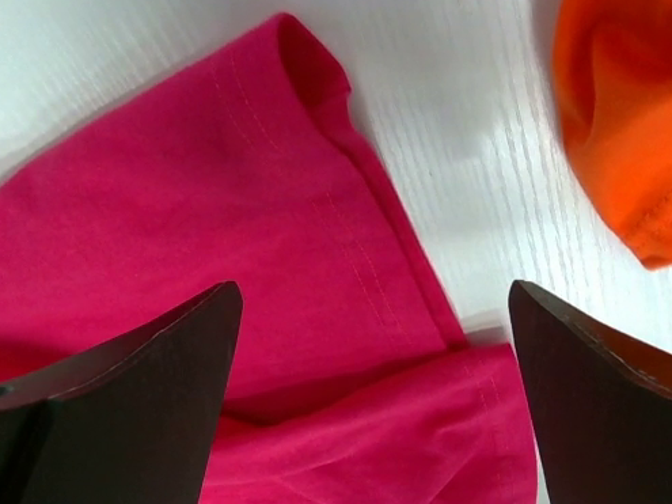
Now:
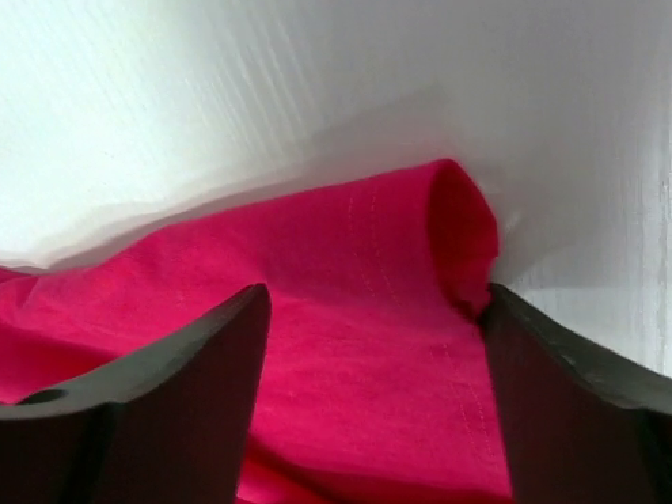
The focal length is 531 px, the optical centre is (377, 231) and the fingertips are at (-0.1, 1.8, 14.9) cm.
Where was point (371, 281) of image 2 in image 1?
[243, 134]
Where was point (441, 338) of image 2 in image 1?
[322, 184]
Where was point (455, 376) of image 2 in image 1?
[343, 232]
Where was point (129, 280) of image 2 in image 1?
[6, 220]
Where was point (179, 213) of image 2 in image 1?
[49, 142]
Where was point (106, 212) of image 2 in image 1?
out of view
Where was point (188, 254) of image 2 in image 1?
[65, 173]
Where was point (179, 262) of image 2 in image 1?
[57, 184]
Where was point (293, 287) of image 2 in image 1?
[177, 171]
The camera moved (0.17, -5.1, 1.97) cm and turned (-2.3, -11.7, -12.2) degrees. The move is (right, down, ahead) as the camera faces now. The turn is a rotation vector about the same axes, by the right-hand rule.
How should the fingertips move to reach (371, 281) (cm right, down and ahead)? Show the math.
Match in image 1: (243, 134)
Lens distortion: small
Without the rotation = (243, 134) rotated by (2.3, 11.7, 12.2) degrees = (378, 100)
Disparity in y = 100 - 281 = -181 px
Pixels from centre = 100 - 231 = -131 px
Depth = (focal length * move down - pixels from centre * move ahead) / disparity = (531 * (-5.1) - (-131) * 1.97) / (-181) = (-2708.1 - (-258.07)) / (-181) = -2450.03 / (-181) = 13.5 cm
Right of the camera = (x - centre x) * depth / focal length = (371 - 377) * 13.5 / 531 = -0.2 cm
Down from the camera = (y - centre y) * depth / focal length = (281 - 231) * 13.5 / 531 = 1.3 cm
Offset = (right, down, depth) - fingertips = (-0.2, 1.3, 13.5) - (-0.1, 1.8, 14.9) = (-0.1, -0.5, -1.4) cm
Between the fingers? maybe
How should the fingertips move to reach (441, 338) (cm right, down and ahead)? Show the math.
Match in image 1: (322, 184)
Lens distortion: small
Without the rotation = (322, 184) rotated by (2.3, 11.7, 12.2) degrees = (444, 163)
Disparity in y = 163 - 338 = -175 px
Pixels from centre = 163 - 231 = -68 px
Depth = (focal length * move down - pixels from centre * move ahead) / disparity = (531 * (-5.1) - (-68) * 1.97) / (-175) = (-2708.1 - (-133.96)) / (-175) = -2574.14 / (-175) = 14.7 cm
Right of the camera = (x - centre x) * depth / focal length = (441 - 377) * 14.7 / 531 = 1.8 cm
Down from the camera = (y - centre y) * depth / focal length = (338 - 231) * 14.7 / 531 = 3.0 cm
Offset = (right, down, depth) - fingertips = (1.8, 3.0, 14.7) - (-0.1, 1.8, 14.9) = (1.9, 1.2, -0.2) cm
Between the fingers? yes
